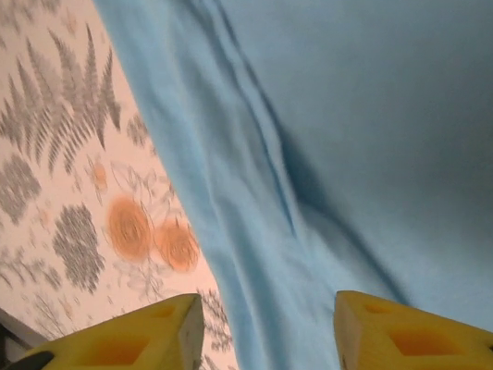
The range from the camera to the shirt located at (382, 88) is 134 mm.
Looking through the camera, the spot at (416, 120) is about 129 mm away.
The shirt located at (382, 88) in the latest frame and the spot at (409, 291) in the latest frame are 79 mm apart.
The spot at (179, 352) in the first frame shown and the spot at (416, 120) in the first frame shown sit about 110 mm from each other.
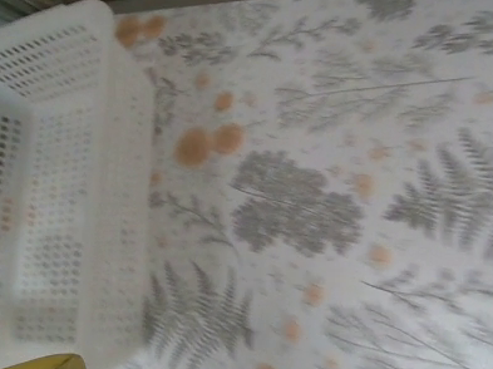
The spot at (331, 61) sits 424 mm from the camera.
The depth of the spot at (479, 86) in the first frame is 117 mm.
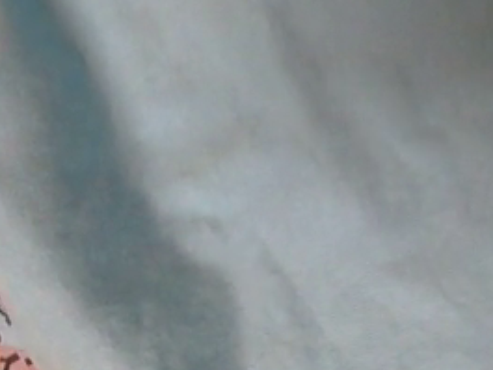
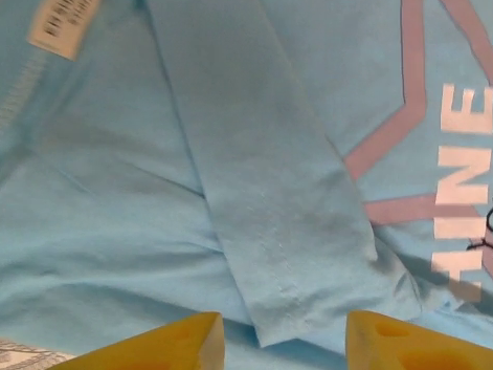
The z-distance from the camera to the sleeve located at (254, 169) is 174 mm.
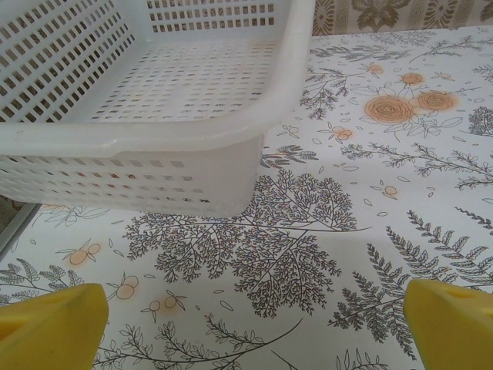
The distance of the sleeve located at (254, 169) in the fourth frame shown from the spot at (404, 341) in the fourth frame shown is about 111 mm.
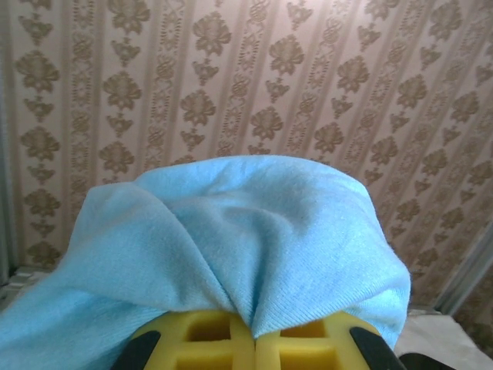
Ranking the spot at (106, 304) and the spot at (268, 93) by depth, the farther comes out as the spot at (268, 93).
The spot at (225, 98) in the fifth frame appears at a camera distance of 302 mm.
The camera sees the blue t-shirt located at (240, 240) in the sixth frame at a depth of 75 mm.
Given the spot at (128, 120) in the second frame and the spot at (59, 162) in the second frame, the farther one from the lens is the spot at (59, 162) in the second frame.
